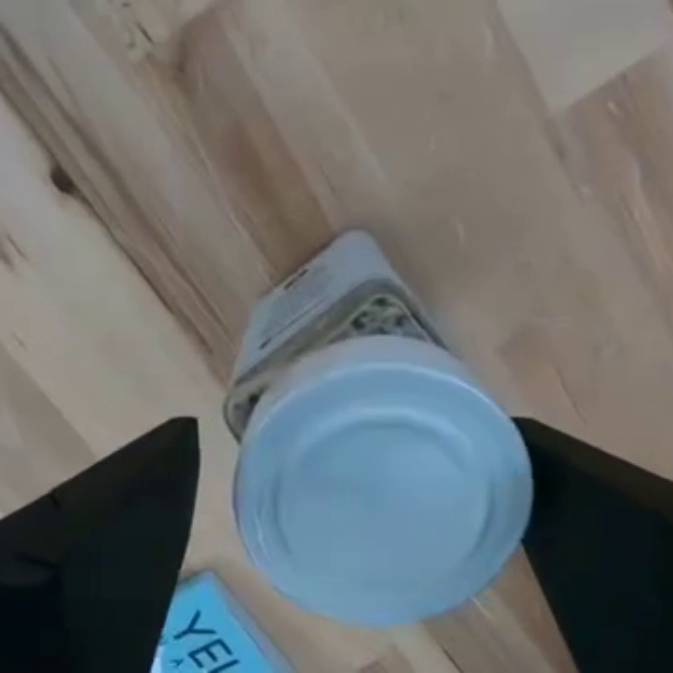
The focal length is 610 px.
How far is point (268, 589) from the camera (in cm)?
22.8
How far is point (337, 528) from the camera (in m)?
0.090
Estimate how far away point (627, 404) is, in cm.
20.3
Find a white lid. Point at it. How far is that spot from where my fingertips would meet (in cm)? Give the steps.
Where the fingertips would meet: pixel (357, 435), depth ≈ 10.9 cm
White lid: pixel (386, 485), depth ≈ 8.8 cm
Forward = object depth − fingertip depth = 8.8 − 10.9 = -2.1 cm
Right of the fingertips ≈ 0.2 cm
Down from the fingertips ≈ 0.4 cm
Straight-line distance = √(forward² + right² + down²) = √((-2.1)² + 0.2² + 0.4²) = 2.1 cm
